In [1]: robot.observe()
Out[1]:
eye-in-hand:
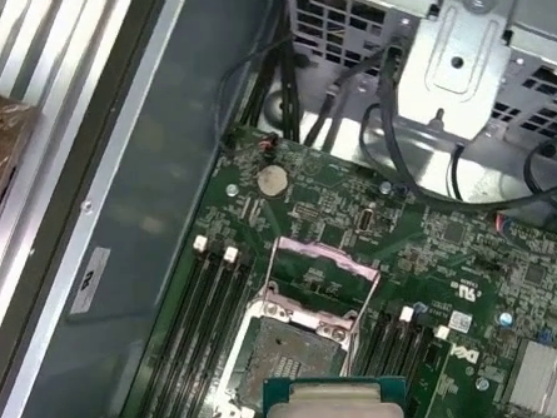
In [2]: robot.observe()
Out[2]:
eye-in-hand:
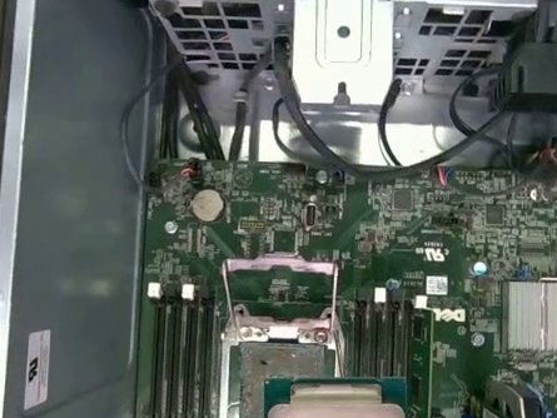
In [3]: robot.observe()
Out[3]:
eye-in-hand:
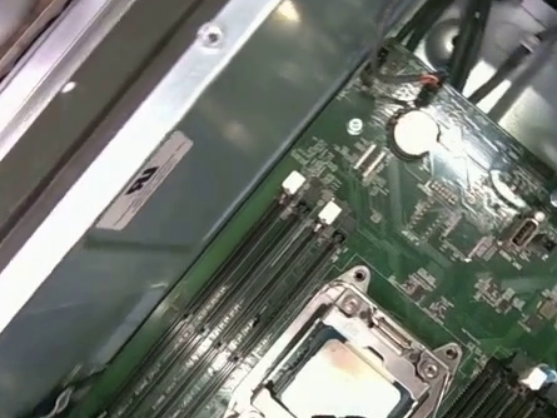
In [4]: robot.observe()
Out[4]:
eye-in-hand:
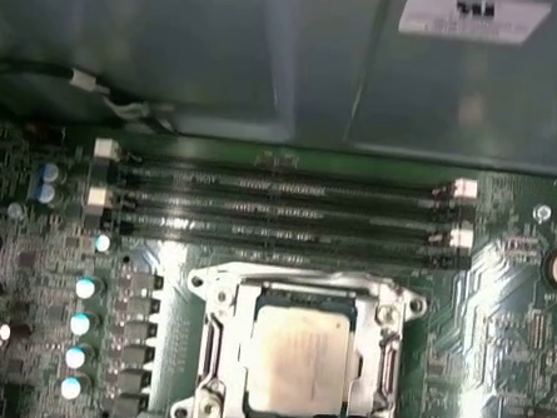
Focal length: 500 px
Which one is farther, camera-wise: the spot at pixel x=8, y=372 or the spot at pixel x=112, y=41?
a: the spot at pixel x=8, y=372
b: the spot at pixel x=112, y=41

a: the spot at pixel x=8, y=372

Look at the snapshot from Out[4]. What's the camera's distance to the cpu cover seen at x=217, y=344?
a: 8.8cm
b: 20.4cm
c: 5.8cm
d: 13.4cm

b: 20.4cm

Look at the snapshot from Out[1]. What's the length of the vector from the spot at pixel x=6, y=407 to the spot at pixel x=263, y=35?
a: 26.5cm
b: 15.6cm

a: 26.5cm

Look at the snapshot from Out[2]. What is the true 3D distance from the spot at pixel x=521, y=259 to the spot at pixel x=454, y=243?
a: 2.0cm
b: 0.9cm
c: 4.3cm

c: 4.3cm

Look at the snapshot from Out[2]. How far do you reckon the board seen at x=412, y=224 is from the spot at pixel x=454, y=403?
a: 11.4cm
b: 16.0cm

a: 11.4cm

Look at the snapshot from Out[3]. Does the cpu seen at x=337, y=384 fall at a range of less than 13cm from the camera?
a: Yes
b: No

b: No

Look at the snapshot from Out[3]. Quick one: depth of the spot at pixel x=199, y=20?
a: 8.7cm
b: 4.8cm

a: 8.7cm

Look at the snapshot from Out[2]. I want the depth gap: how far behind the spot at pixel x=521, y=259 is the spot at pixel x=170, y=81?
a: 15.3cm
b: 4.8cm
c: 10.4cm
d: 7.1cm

b: 4.8cm

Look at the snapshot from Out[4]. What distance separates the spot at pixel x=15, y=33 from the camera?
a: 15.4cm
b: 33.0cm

a: 15.4cm

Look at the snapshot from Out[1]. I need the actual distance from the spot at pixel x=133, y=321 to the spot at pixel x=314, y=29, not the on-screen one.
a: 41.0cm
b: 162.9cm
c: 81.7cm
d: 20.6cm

d: 20.6cm

